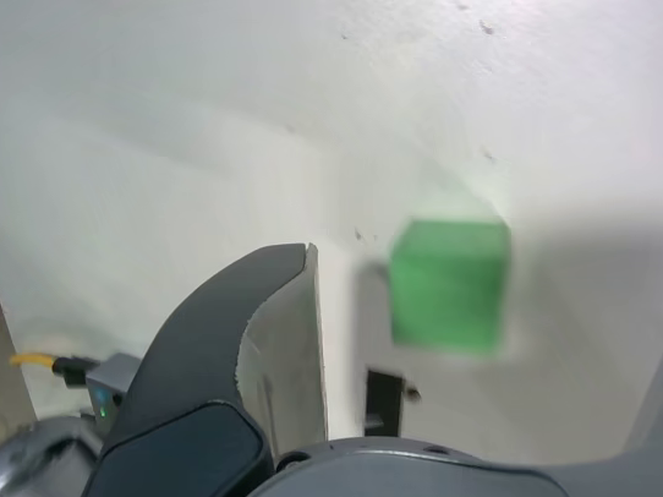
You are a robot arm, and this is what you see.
Does the green cube @ column 451, row 288 lie farther from the camera than the black strip, or closer to it? Return JSON.

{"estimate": "closer"}

Judging by the image, which way, down or up, should the black strip go to reach the green cube @ column 451, row 288? Return JSON.

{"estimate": "up"}

Which direction must the green cube @ column 451, row 288 be moved, horizontally, to be centred in the photograph? Return JSON.

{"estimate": "left"}

